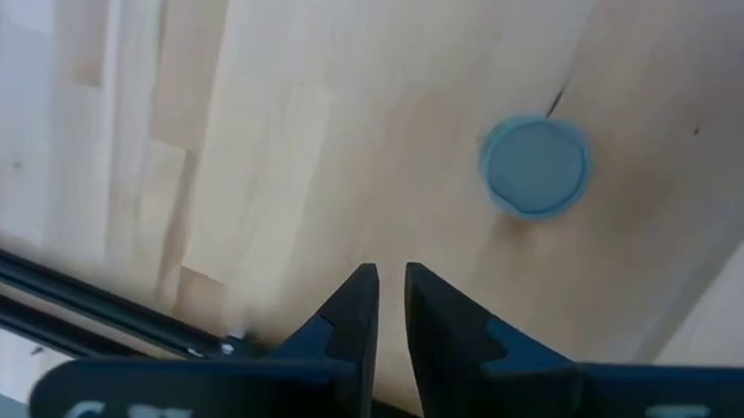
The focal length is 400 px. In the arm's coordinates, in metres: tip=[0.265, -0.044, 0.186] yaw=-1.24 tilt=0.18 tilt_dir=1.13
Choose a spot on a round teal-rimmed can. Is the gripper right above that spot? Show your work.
Round teal-rimmed can: pixel (535, 166)
Spot straight below the gripper: (399, 176)
Gap right in the picture ~ 0.087 m
Gap up in the picture ~ 0.012 m
Picture right, in the arm's axes = (cos(yaw), sin(yaw)) = (cos(-1.24), sin(-1.24)) = (0.325, -0.946)
Picture up, in the arm's axes = (-sin(yaw), cos(yaw)) = (0.946, 0.325)
Move = gap right * picture right + gap up * picture up = 0.087 * (0.325, -0.946) + 0.012 * (0.946, 0.325) = (0.040, -0.078) m
Goal = tip + move = (0.265, -0.044) + (0.040, -0.078) = (0.305, -0.122) m
Length of the move = sqrt(0.040**2 + (-0.078)**2) = 0.088 m
Lined up (within 0.02 m)? 0.088 >= 0.02, so no
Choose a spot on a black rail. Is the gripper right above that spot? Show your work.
Black rail: pixel (72, 289)
Spot straight below the gripper: (399, 176)
Gap right in the picture ~ -0.310 m
Gap up in the picture ~ -0.117 m
Picture right, in the arm's axes = (cos(yaw), sin(yaw)) = (cos(-1.24), sin(-1.24)) = (0.325, -0.946)
Picture up, in the arm's axes = (-sin(yaw), cos(yaw)) = (0.946, 0.325)
Move = gap right * picture right + gap up * picture up = -0.310 * (0.325, -0.946) + (-0.117) * (0.946, 0.325) = (-0.211, 0.255) m
Goal = tip + move = (0.265, -0.044) + (-0.211, 0.255) = (0.054, 0.211) m
Length of the move = sqrt((-0.211)**2 + 0.255**2) = 0.331 m
Lined up (within 0.02 m)? 0.331 >= 0.02, so no
